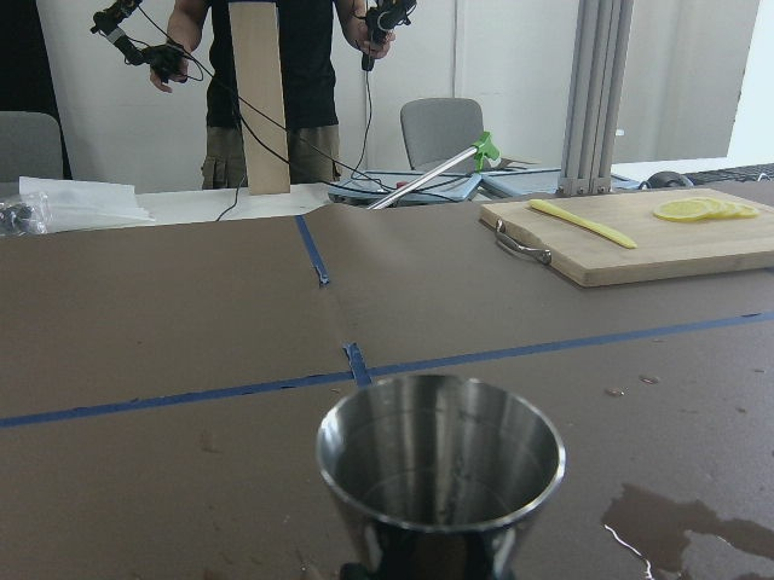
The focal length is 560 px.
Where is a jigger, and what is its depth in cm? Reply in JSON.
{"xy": [442, 465], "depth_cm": 19.1}
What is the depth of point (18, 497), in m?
0.262
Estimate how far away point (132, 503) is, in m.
0.258
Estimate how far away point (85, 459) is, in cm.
28.6
